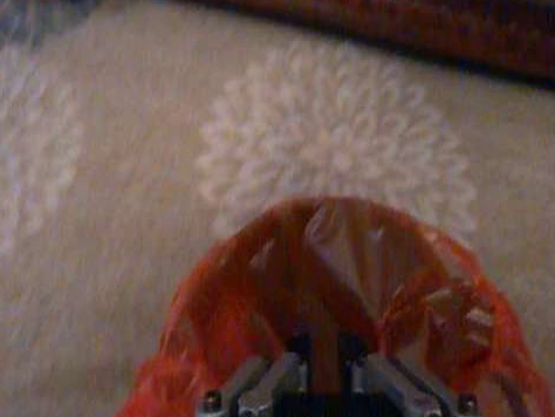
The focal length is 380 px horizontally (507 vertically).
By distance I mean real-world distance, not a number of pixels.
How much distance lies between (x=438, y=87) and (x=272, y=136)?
0.337m

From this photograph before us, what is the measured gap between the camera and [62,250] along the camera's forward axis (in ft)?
1.678

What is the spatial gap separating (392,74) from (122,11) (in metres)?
0.505

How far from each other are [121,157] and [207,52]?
0.711 ft

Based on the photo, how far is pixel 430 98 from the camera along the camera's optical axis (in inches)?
27.27

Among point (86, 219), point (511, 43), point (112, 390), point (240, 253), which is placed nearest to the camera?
point (240, 253)

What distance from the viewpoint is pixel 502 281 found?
21.23 inches

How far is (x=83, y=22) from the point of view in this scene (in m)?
0.698

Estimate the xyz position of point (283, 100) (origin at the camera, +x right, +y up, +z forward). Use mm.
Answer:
(13, 140, 662)

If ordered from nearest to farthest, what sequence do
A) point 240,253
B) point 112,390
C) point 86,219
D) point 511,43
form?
point 240,253
point 112,390
point 86,219
point 511,43

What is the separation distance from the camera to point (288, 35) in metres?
0.733

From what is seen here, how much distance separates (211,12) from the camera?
0.743 meters

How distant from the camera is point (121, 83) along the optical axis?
64.4 centimetres

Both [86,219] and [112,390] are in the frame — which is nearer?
[112,390]

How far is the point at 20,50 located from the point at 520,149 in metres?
0.861

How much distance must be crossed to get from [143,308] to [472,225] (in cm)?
48.9

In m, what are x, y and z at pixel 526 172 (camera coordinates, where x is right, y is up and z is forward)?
(0.436, 0.047, 0.633)

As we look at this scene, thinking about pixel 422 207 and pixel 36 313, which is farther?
pixel 422 207

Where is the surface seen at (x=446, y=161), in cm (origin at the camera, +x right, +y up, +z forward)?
(29.0, 6.1, 63.2)

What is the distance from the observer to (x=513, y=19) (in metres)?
0.583

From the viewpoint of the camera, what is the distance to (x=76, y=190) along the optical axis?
55.1 cm

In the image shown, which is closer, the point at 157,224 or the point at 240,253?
the point at 240,253

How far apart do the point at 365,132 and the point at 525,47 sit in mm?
280
